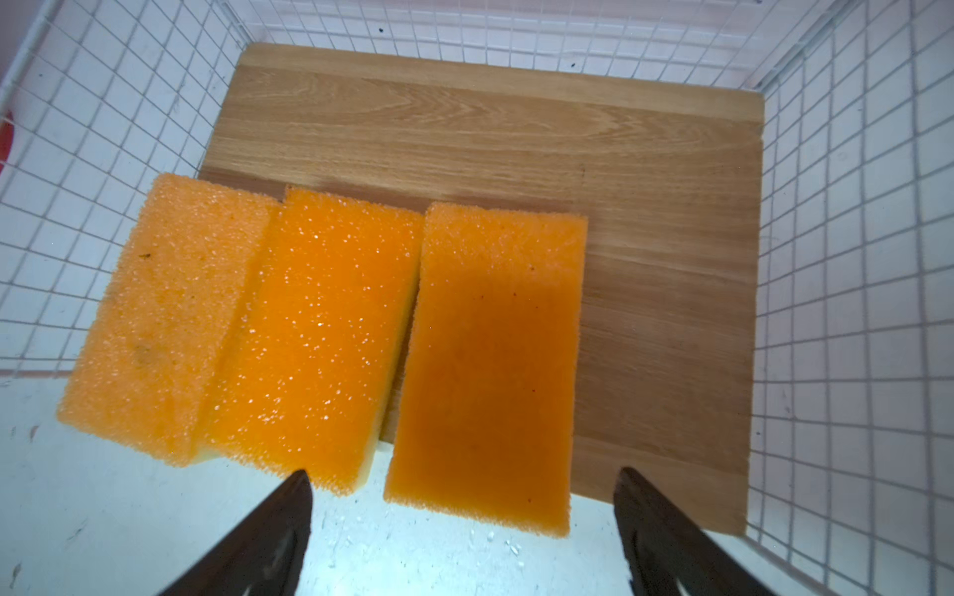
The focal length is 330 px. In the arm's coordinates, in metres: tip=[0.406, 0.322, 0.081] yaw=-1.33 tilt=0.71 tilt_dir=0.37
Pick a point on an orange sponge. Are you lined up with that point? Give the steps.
Orange sponge: at (485, 423)
Going straight down, the gripper lands at: (465, 459)
Offset right in the image ≈ 0.007 m
Offset up in the image ≈ 0.013 m
Image right, in the arm's axes = (cos(yaw), sin(yaw)) = (cos(-1.33), sin(-1.33)) = (0.238, -0.971)
Image up, in the arm's axes = (-sin(yaw), cos(yaw)) = (0.971, 0.238)
Move = offset right × image right + offset up × image up = 0.007 × (0.238, -0.971) + 0.013 × (0.971, 0.238) = (0.014, -0.004) m
Target = tip + move = (0.406, 0.322) + (0.014, -0.004) = (0.420, 0.318) m
Distance to move = √(0.014² + (-0.004)²) = 0.015 m
Lined up (within 0.02 m)? 0.015 < 0.02, so yes
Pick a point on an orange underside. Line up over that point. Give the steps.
Orange underside: at (309, 363)
Going straight down, the gripper lands at: (465, 459)
Offset right in the image ≈ -0.065 m
Offset up in the image ≈ 0.036 m
Image right, in the arm's axes = (cos(yaw), sin(yaw)) = (cos(-1.33), sin(-1.33)) = (0.238, -0.971)
Image up, in the arm's axes = (-sin(yaw), cos(yaw)) = (0.971, 0.238)
Move = offset right × image right + offset up × image up = -0.065 × (0.238, -0.971) + 0.036 × (0.971, 0.238) = (0.019, 0.072) m
Target = tip + move = (0.406, 0.322) + (0.019, 0.072) = (0.425, 0.394) m
Distance to move = √(0.019² + 0.072²) = 0.074 m
Lined up to begin with (within 0.02 m)? 0.074 ≥ 0.02, so no
